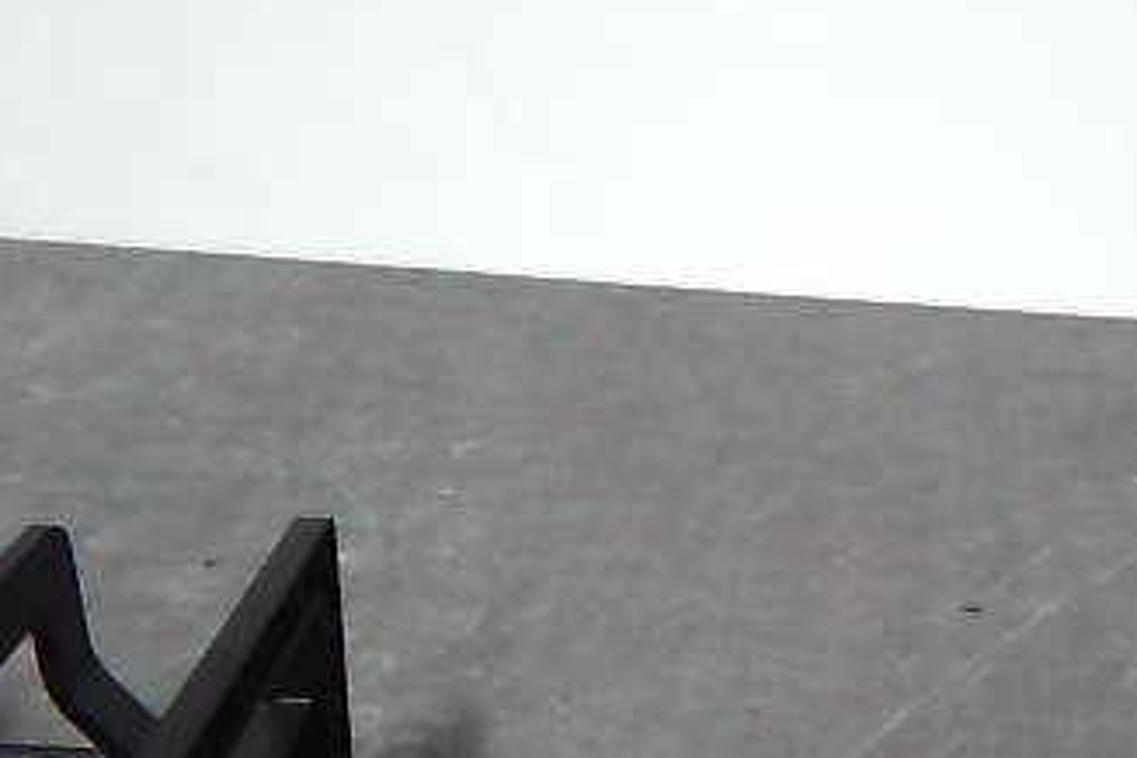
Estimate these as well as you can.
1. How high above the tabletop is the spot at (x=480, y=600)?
0 millimeters.
